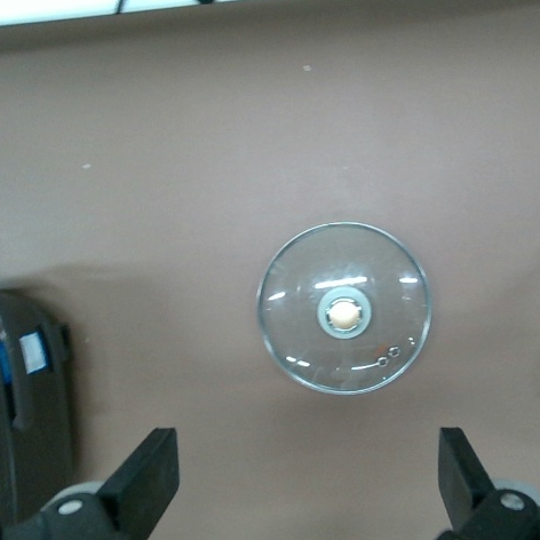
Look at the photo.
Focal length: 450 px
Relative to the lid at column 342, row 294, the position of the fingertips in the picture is lower.
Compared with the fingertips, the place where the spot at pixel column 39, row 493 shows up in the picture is lower.
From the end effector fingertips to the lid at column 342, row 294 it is 44 centimeters.
